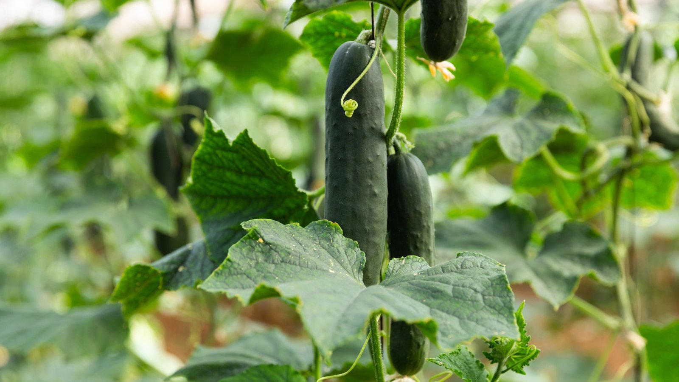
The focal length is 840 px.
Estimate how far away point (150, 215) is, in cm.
97.4
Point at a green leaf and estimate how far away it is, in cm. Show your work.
Location: (344, 293)
Edges: (225, 263), (512, 312)
Span in the image = sqrt((512 - 225)^2 + (312 - 263)^2) = 291 px
Physical span: about 16.1 cm
Distance = focal length * physical span / span in the image = 840 * 16.1 / 291 = 46.5 cm
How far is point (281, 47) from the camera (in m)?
1.05
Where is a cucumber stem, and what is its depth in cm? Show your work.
Location: (399, 81)
Edges: (389, 144), (404, 12)
Span in the image = sqrt((404 - 389)^2 + (144 - 12)^2) = 133 px
Physical span: about 8.1 cm
Distance = focal length * physical span / span in the image = 840 * 8.1 / 133 = 51.2 cm
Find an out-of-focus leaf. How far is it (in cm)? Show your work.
Location: (524, 265)
Edges: (436, 228), (619, 271)
Span in the image = sqrt((619 - 436)^2 + (271 - 228)^2) = 188 px
Physical span: about 17.2 cm
Distance = focal length * physical span / span in the image = 840 * 17.2 / 188 = 76.9 cm
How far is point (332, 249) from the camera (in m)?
0.50
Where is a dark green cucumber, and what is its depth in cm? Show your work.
Location: (357, 155)
Edges: (349, 41), (365, 284)
Span in the image = sqrt((365 - 349)^2 + (284 - 41)^2) = 244 px
Physical span: about 14.9 cm
Distance = focal length * physical span / span in the image = 840 * 14.9 / 244 = 51.3 cm
